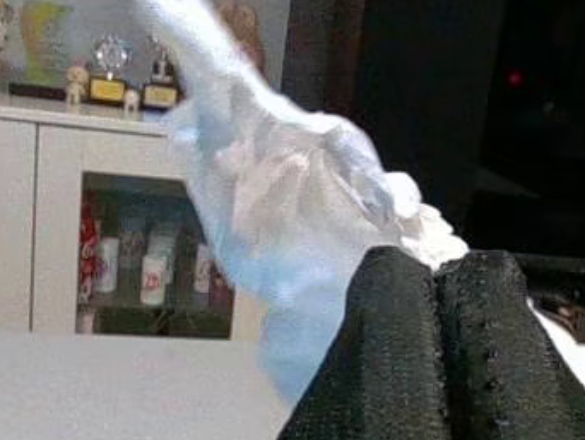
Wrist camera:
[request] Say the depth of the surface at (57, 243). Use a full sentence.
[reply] The range from the camera to the surface at (57, 243) is 1.056 meters.
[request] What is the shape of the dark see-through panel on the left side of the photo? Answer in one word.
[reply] Rectangular
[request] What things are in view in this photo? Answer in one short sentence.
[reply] Black gripper fingers, a crumpled white and pale blue item, a white cabinet with cups or cans inside, and trophies on top are in view.
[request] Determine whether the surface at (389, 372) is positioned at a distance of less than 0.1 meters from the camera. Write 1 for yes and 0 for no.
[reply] 1
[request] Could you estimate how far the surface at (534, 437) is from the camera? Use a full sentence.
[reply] The range from the camera to the surface at (534, 437) is 0.058 meters.
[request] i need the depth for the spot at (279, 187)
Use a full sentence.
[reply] The camera is separated from the spot at (279, 187) by 0.131 meters.
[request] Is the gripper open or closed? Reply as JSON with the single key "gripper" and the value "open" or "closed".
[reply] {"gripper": "closed"}
